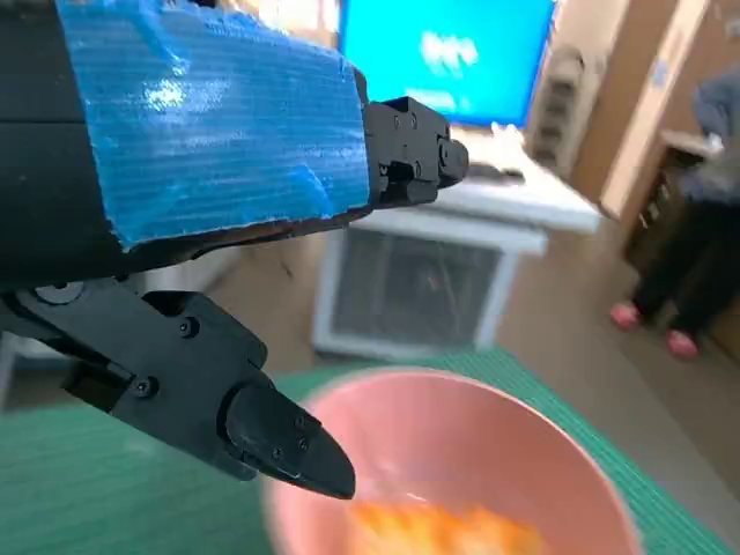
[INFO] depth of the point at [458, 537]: 0.29 m
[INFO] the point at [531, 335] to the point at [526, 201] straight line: 0.98 m
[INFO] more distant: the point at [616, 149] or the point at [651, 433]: the point at [616, 149]
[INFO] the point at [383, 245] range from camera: 1.33 m
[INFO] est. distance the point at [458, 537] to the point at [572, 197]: 1.06 m
